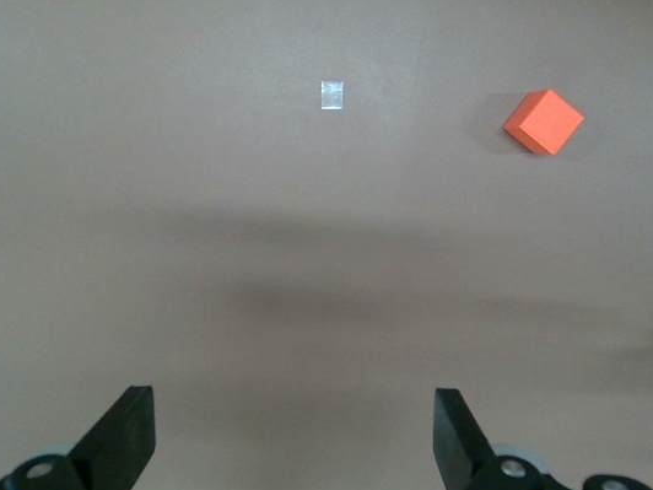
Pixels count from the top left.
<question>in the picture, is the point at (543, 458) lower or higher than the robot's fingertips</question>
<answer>lower</answer>
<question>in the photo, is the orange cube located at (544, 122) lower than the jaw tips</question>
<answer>no</answer>
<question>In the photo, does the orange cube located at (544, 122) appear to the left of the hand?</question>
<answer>no</answer>
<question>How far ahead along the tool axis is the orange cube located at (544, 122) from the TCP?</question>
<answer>approximately 13.4 in</answer>
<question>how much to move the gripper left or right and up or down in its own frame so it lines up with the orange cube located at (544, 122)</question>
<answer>9.3 in right, 5.2 in up</answer>
